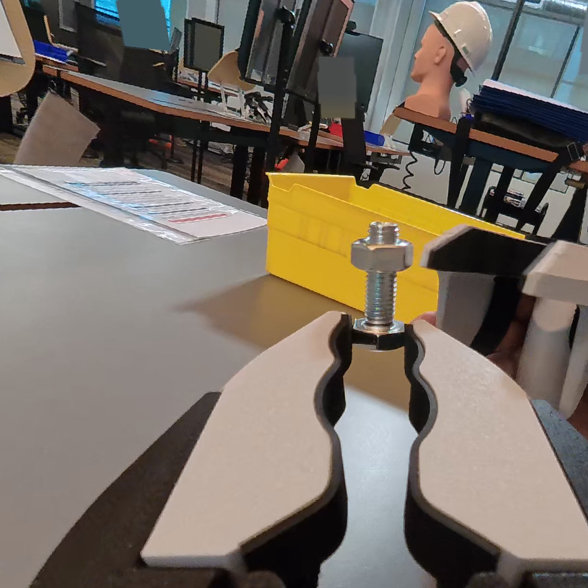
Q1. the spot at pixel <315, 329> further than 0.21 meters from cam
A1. no

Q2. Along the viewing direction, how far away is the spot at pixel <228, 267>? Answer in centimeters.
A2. Depth: 50.5 centimeters.

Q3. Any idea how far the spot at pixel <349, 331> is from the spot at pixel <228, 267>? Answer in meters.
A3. The distance is about 0.390 meters.

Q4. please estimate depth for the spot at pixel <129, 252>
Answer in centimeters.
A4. Depth: 49.5 centimeters.

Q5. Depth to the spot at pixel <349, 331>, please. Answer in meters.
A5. 0.125 meters.

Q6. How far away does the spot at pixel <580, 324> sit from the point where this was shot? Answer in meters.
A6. Roughly 0.127 meters from the viewpoint.

